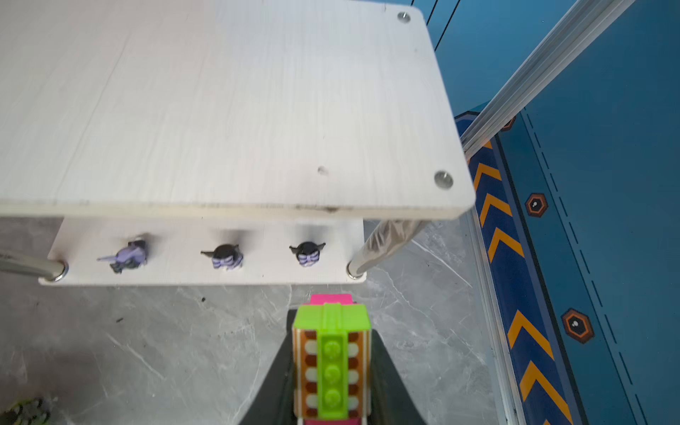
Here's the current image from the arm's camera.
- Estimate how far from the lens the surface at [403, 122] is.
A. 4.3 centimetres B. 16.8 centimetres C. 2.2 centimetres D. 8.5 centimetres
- B.
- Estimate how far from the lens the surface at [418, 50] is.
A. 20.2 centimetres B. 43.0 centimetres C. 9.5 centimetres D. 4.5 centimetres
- A.
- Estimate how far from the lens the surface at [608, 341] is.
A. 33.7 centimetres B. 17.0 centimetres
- A.
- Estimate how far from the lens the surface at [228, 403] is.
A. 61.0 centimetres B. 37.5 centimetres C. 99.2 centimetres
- B.
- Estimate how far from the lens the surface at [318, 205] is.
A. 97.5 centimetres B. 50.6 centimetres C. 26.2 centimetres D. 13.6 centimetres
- D.
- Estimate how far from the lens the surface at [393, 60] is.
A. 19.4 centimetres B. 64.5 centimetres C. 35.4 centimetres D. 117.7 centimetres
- A.
